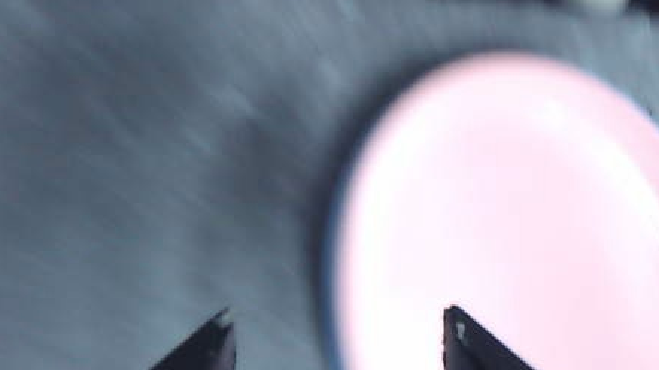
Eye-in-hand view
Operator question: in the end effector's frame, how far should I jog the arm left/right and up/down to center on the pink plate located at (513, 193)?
right 2.9 inches and down 1.7 inches
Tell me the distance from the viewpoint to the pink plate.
11.7 inches
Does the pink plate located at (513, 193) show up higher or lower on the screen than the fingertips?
higher
